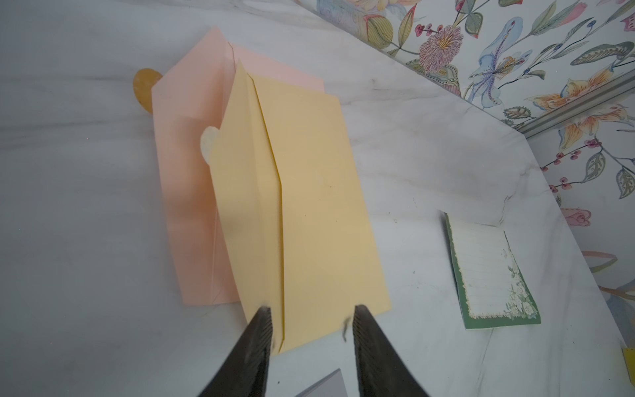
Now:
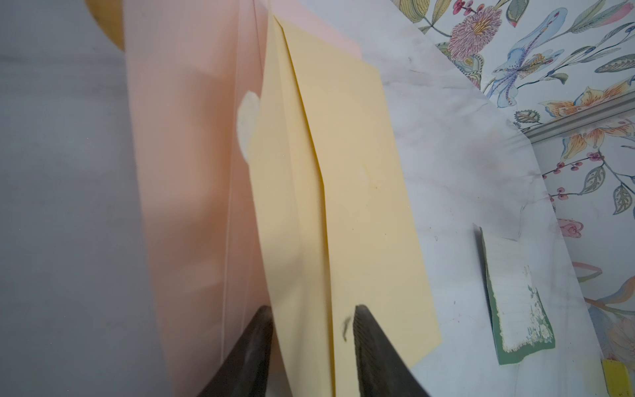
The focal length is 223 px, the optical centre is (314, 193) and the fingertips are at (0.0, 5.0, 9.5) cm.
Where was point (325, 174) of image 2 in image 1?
[283, 179]
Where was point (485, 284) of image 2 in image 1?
[450, 260]
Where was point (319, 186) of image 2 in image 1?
[279, 189]
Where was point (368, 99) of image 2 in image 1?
[327, 118]
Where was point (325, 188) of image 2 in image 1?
[283, 189]
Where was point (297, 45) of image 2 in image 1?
[264, 91]
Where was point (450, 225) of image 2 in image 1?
[412, 211]
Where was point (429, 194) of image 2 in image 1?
[389, 186]
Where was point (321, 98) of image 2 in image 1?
[285, 122]
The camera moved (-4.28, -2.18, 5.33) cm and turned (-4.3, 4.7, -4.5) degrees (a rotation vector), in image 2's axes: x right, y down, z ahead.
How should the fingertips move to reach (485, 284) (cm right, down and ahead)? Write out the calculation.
Match in image 1: (450, 260)
Lens distortion: small
Without the rotation = (450, 260) rotated by (4.3, -4.7, 4.5) degrees = (419, 249)
Disparity in x = 419 - 485 = -66 px
Pixels from centre = 419 - 314 = 105 px
Depth = (focal length × move right - pixels from centre × move ahead) / disparity = (223 × (-4.28) - 105 × 5.33) / (-66) = (-954.44 - 559.65) / (-66) = -1514.09 / (-66) = 22.9 cm
Right of the camera ≈ 17.6 cm
Down from the camera ≈ 8.8 cm
Offset = (right, down, depth) - fingertips = (17.6, 8.8, 22.9) - (0.0, 5.0, 9.5) = (17.6, 3.8, 13.4) cm
Between the fingers? no
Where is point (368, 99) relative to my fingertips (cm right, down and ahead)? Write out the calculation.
Match in image 1: (327, 118)
Lens distortion: small
Without the rotation = (327, 118) rotated by (4.3, -4.7, 4.5) degrees = (315, 100)
Disparity in x = 315 - 368 = -53 px
Pixels from centre = 315 - 314 = 1 px
Depth = (focal length × move right - pixels from centre × move ahead) / disparity = (223 × (-4.28) - 1 × 5.33) / (-53) = (-954.44 - 5.33) / (-53) = -959.77 / (-53) = 18.1 cm
Right of the camera ≈ 4.4 cm
Down from the camera ≈ -7.1 cm
Offset = (right, down, depth) - fingertips = (4.4, -7.1, 18.1) - (0.0, 5.0, 9.5) = (4.4, -12.1, 8.6) cm
Between the fingers? no
